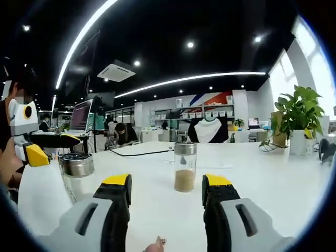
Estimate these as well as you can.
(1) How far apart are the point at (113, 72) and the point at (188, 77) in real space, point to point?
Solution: 2.78 m
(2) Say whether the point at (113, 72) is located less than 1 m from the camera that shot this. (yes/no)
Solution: No
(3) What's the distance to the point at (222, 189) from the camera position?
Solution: 0.07 m
